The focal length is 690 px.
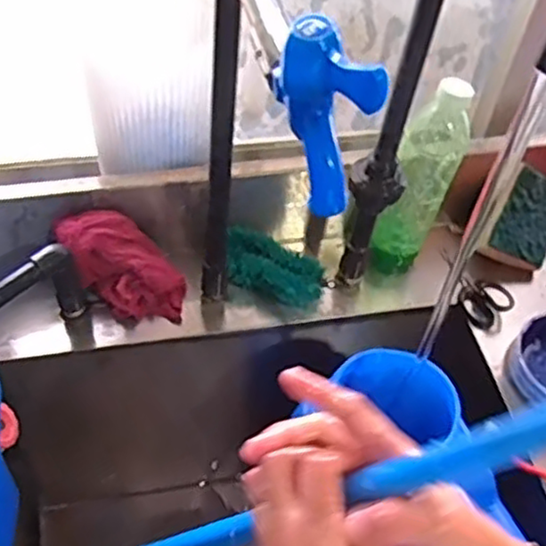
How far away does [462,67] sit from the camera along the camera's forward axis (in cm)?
85.5

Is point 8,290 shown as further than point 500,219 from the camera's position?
No

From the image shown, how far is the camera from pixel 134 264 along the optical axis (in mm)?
695

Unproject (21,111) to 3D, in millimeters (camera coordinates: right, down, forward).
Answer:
(-281, -177, 793)

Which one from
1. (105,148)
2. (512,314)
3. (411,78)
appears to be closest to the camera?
(411,78)

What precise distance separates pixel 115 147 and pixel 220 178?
143mm

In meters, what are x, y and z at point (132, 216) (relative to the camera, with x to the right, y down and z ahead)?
(-0.146, -0.056, 0.725)

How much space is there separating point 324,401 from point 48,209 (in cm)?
42.1

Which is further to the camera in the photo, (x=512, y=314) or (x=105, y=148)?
(x=512, y=314)

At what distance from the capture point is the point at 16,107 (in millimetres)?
789

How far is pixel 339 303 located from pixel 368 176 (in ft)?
0.583

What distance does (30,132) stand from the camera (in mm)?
807

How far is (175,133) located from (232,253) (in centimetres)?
13.3

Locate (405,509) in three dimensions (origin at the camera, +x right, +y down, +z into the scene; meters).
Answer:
(0.070, 0.124, 0.355)

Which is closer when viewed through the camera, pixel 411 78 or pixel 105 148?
pixel 411 78

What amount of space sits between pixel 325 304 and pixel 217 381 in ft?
1.099

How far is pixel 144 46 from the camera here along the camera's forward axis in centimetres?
76.4

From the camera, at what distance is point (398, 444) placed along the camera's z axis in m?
0.390

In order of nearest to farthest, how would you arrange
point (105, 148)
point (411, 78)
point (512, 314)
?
point (411, 78) → point (105, 148) → point (512, 314)

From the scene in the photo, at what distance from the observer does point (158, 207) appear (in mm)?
726

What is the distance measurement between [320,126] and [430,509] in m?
0.203

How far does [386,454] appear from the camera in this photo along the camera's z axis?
0.386 metres

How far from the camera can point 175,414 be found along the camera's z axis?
1.055 m
